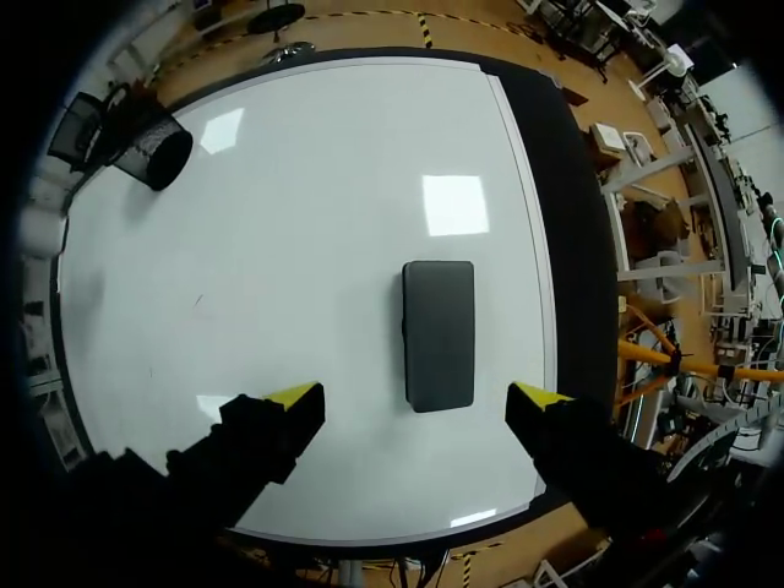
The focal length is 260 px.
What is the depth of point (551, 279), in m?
0.230
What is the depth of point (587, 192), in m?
0.243
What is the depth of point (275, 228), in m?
0.198
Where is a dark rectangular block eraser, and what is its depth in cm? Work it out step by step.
Position in the image: (436, 287)
Edges: (403, 337), (474, 335)
Size in pixels = √((474 − 403)² + (337 − 335)²) = 71 px
True size ≈ 5.1 cm
Distance from the camera = focal length × true size / size in pixels = 260 × 5.1 / 71 = 18.7 cm
